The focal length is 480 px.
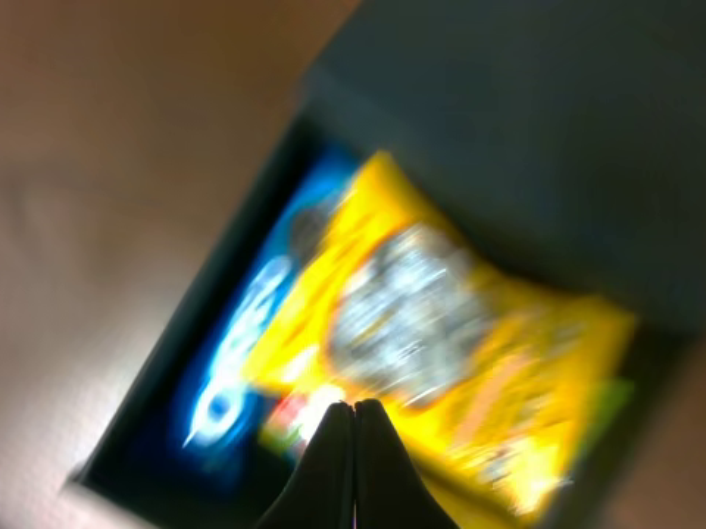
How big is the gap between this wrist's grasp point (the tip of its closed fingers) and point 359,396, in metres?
0.129

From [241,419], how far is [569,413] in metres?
0.161

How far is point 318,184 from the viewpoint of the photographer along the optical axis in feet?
0.751

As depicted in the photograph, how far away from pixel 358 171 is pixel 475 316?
9.0cm

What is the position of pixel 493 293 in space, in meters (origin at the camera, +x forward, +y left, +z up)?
(0.236, -0.069, -0.014)

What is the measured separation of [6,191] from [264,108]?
0.152 m

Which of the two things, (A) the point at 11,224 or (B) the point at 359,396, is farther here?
(A) the point at 11,224

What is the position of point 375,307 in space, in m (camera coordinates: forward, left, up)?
(0.222, -0.010, -0.020)

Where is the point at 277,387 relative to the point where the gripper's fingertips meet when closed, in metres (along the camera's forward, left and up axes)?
(0.117, 0.032, -0.020)

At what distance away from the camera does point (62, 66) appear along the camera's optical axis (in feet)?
0.874

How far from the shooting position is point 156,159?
269mm

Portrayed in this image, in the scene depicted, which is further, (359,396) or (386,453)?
(359,396)

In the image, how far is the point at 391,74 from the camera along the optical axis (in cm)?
21.4

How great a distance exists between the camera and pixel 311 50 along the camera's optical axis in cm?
27.5

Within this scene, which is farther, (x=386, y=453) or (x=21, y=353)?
(x=21, y=353)

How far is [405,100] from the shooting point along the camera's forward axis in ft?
0.684

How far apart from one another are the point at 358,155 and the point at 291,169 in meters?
0.065

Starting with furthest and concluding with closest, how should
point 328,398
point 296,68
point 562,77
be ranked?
point 296,68
point 562,77
point 328,398

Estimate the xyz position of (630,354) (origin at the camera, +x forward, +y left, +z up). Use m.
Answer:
(0.241, -0.140, -0.046)

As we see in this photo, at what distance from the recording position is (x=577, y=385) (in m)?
0.237

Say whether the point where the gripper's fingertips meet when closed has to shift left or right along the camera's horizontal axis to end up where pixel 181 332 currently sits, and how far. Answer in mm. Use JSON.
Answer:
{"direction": "left", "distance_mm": 75}

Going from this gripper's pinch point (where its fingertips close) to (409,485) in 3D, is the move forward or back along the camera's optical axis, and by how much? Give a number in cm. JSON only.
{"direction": "back", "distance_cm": 3.4}

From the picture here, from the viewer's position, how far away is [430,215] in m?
0.231

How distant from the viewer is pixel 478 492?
231 mm

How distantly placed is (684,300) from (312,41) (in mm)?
233

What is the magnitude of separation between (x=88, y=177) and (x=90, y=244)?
1.51 inches

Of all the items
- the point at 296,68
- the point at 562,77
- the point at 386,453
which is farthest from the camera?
the point at 296,68
